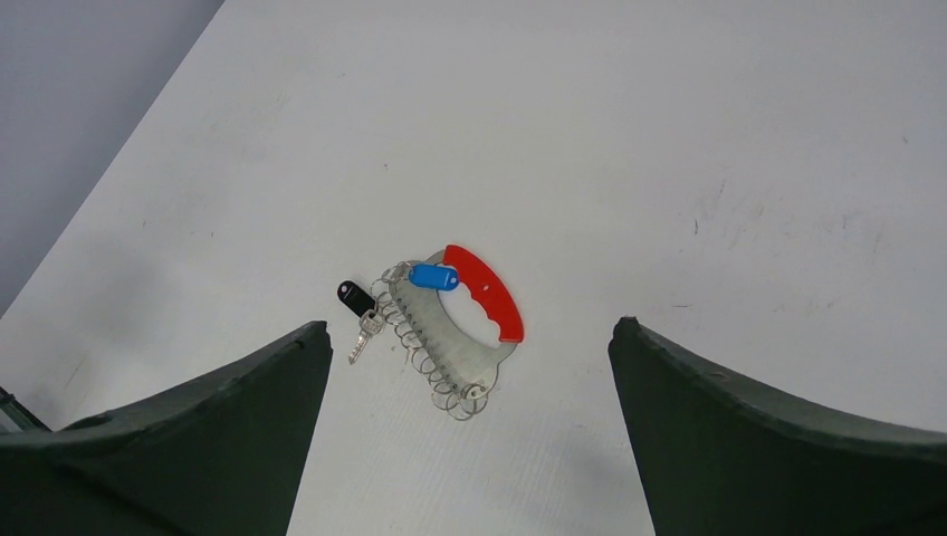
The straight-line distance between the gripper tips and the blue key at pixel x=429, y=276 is 0.301 m.
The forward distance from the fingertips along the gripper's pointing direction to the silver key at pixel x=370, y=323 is 0.171 m.
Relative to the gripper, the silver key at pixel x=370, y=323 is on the left.
